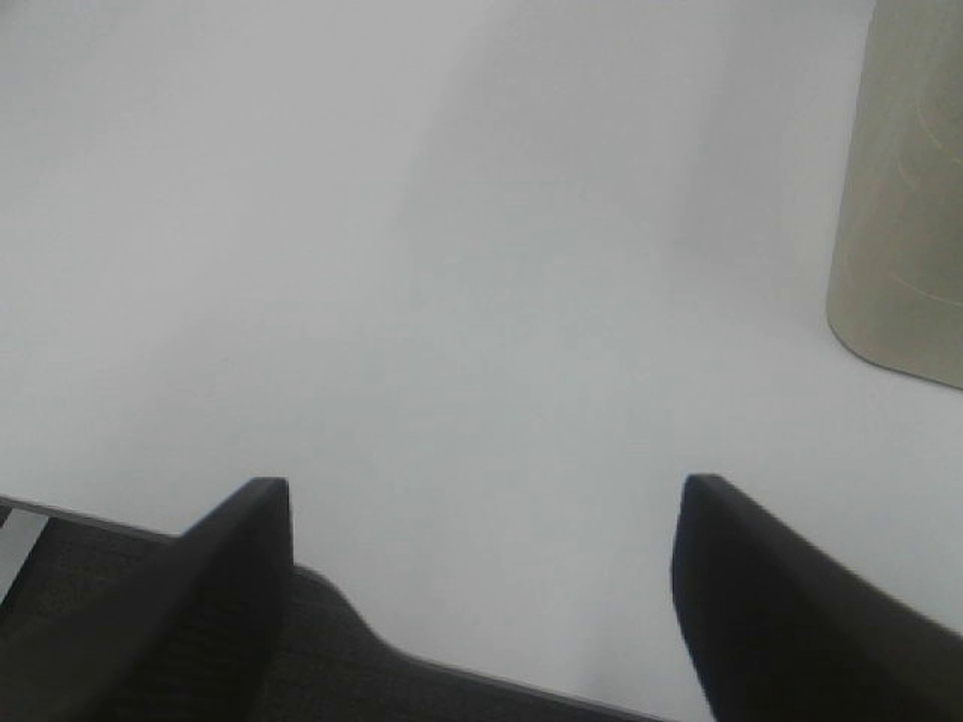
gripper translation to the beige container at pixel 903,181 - 0.167 metres right, 0.023 metres up, 0.191 metres forward.
